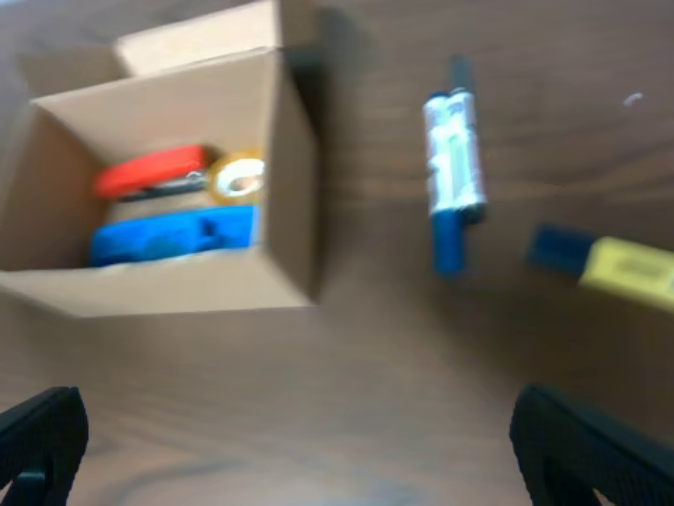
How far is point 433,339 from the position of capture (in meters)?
0.282

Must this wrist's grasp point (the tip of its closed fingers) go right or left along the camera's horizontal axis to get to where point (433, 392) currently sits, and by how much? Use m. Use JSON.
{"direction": "right", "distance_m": 0.064}

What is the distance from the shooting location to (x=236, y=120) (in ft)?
1.084

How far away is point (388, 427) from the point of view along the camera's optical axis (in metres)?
0.267

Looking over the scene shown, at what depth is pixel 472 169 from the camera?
1.000ft

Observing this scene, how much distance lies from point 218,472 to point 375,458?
0.097 m

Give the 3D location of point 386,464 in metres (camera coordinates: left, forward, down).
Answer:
(-0.027, 0.259, 0.119)

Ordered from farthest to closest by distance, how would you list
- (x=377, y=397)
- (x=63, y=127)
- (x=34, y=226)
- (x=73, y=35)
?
(x=73, y=35)
(x=63, y=127)
(x=34, y=226)
(x=377, y=397)

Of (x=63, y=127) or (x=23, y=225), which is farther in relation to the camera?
(x=63, y=127)

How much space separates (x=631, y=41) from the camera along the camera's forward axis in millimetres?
337

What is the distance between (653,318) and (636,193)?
7.8 centimetres

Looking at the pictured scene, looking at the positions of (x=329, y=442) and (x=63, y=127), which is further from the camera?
(x=63, y=127)

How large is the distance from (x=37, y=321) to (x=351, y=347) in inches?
10.24

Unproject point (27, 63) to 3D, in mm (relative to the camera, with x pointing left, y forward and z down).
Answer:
(365, 499, -223)

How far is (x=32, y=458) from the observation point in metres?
0.074

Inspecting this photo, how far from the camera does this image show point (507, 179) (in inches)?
12.40

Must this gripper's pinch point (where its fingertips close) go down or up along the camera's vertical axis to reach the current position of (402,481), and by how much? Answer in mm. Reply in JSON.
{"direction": "down", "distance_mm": 91}

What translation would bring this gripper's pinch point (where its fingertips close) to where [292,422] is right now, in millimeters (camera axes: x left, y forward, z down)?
(18, 184, 69)

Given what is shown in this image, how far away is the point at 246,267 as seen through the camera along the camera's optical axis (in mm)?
232

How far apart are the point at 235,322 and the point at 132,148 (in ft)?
0.554

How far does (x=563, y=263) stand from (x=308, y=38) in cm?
28.8

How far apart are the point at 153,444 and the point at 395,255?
203mm

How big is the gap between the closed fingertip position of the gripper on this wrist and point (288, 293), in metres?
0.183

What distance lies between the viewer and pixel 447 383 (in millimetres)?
271

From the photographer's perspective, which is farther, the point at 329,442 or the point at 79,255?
the point at 79,255

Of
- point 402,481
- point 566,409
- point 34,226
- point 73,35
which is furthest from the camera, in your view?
point 73,35

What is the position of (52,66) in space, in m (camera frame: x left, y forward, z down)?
(0.324, 0.486, -0.213)
